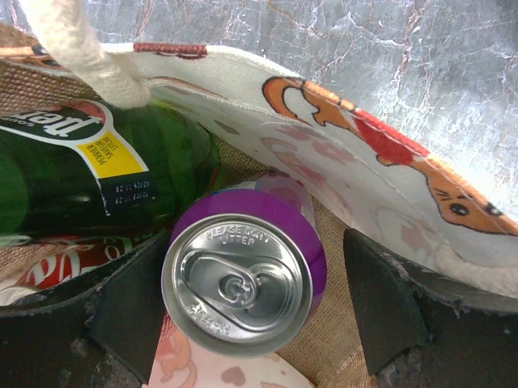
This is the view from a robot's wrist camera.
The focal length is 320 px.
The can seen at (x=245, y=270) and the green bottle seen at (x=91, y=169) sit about 6.0 centimetres from each other.
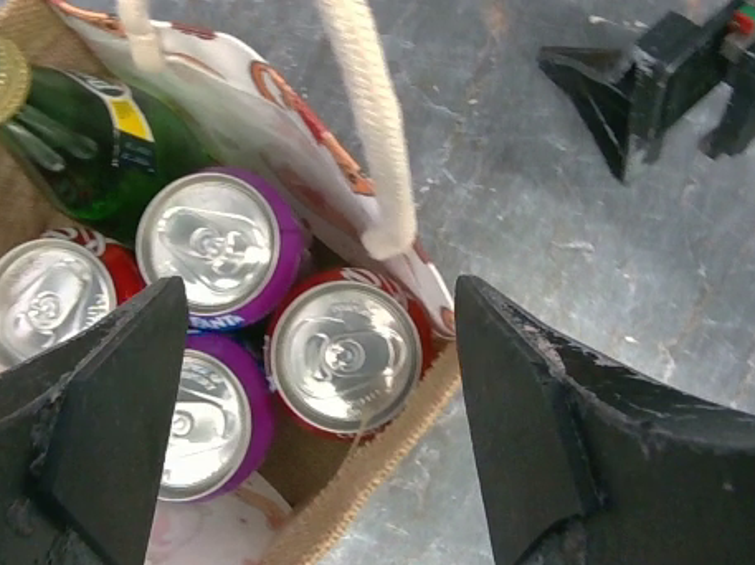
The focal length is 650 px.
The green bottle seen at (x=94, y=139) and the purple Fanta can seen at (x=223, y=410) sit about 10.9 centimetres from each other.
